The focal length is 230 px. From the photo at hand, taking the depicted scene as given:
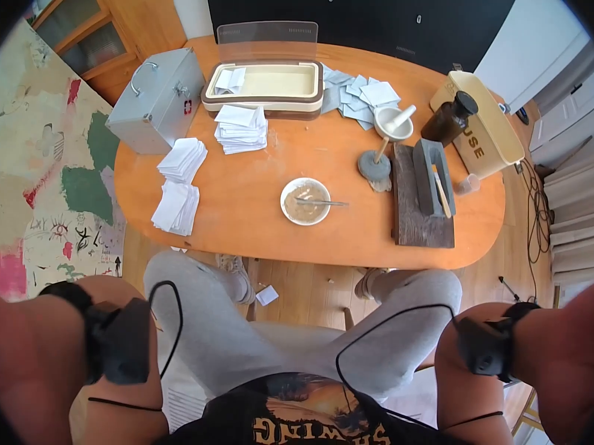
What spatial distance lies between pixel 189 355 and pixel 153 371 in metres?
0.195

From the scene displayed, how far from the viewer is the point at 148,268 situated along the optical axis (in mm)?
356

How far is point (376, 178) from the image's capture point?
1.495 ft

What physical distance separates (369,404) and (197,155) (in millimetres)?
553

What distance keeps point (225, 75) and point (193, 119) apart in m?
0.140

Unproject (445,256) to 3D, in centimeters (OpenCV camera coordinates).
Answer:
(34.9, 7.6, 44.8)

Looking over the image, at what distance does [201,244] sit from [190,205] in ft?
0.269

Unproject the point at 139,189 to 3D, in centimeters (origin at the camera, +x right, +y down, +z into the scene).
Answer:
(-38.6, -8.4, 45.7)

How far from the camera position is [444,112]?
0.403 m

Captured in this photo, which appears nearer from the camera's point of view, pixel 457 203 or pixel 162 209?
pixel 162 209

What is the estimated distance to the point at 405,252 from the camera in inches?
17.74

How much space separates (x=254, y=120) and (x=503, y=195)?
0.743 m

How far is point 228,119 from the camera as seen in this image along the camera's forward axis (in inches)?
16.57

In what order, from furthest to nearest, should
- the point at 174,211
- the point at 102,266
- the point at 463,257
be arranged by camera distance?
1. the point at 102,266
2. the point at 463,257
3. the point at 174,211

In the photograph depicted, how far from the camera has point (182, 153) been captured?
42.2 centimetres

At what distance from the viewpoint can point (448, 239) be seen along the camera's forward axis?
0.412 metres

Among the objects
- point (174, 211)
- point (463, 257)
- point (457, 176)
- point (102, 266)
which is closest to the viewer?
point (174, 211)

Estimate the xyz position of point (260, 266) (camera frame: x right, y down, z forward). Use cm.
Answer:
(-17.2, 20.8, 106.7)

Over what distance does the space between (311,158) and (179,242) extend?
0.340 metres

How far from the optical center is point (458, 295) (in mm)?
345

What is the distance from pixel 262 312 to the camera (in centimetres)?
104.1

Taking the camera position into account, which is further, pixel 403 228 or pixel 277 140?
pixel 277 140

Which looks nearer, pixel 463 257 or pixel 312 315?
pixel 463 257
